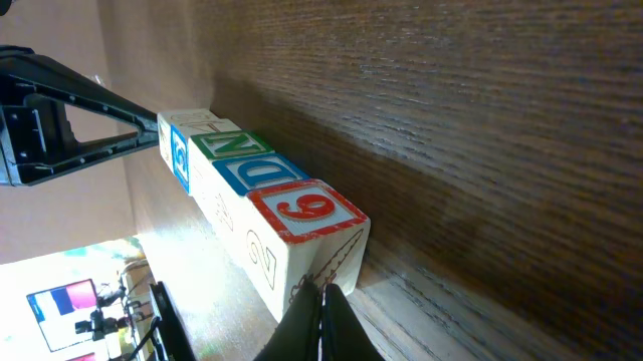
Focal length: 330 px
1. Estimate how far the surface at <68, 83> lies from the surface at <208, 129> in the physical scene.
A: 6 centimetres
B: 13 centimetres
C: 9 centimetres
C
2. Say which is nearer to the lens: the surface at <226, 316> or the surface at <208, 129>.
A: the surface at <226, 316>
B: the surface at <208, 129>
B
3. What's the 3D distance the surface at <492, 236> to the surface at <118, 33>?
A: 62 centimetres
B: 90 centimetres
A
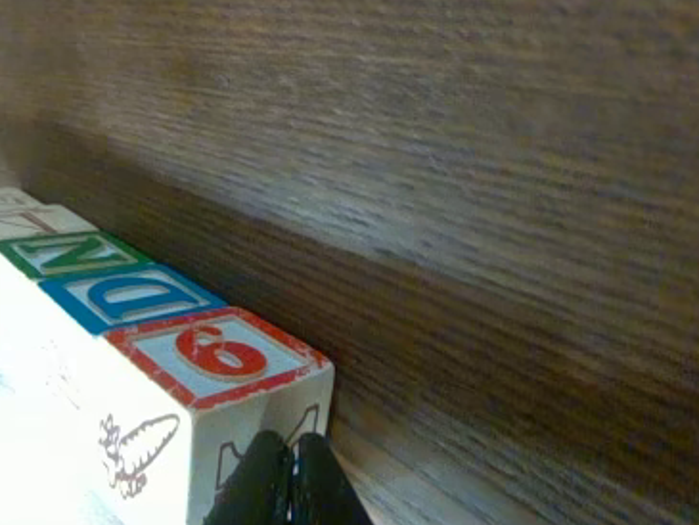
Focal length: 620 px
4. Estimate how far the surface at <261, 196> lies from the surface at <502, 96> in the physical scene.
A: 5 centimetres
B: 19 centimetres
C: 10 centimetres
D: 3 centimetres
A
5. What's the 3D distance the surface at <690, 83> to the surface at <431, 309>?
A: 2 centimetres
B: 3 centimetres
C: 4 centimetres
C
